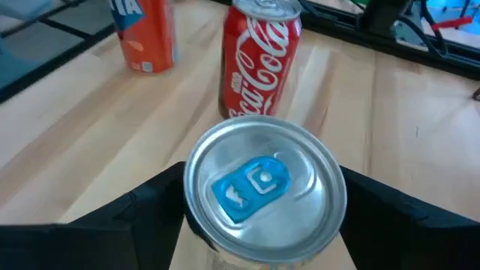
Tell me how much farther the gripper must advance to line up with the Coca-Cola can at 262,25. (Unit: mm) Around 96 mm to go.
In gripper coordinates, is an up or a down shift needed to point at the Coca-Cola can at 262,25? In the tool frame, the vertical direction toward the Coca-Cola can at 262,25 is up.
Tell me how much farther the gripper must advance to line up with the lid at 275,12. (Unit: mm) Around 104 mm to go.
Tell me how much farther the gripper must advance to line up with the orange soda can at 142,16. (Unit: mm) Around 172 mm to go.
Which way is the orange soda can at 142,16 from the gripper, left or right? Easy: left.
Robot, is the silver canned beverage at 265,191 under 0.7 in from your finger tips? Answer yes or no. No.
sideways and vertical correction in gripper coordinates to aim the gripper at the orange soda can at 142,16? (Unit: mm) The gripper should go 107 mm left and 79 mm up.
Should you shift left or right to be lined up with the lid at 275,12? Easy: right.
